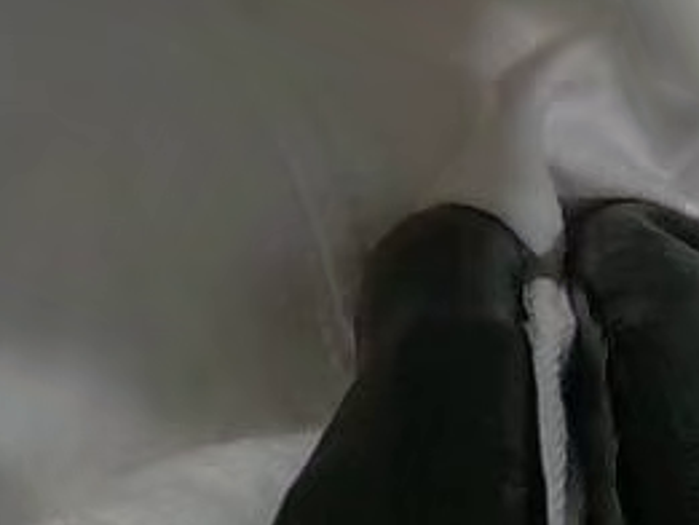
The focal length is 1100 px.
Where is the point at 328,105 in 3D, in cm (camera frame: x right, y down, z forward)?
(-0.2, -1.4, 9.6)

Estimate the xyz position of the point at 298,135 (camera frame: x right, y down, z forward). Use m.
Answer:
(-0.004, -0.011, 0.097)

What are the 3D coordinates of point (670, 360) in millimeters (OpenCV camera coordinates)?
(20, 6, 68)

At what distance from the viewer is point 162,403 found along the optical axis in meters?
0.11

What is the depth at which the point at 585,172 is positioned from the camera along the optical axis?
0.09 meters

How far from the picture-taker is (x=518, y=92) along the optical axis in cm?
8.7

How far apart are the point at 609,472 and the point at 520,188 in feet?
0.10

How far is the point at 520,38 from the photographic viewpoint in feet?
0.29

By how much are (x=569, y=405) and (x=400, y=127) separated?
32 millimetres

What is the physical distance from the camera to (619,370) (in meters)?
0.07

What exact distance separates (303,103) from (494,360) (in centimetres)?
3.7

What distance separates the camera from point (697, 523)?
0.06 meters

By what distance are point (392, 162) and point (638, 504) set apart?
42mm

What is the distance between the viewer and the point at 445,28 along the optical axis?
0.296 feet

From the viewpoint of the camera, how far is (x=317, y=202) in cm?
9.7

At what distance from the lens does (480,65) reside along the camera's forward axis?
3.53 inches
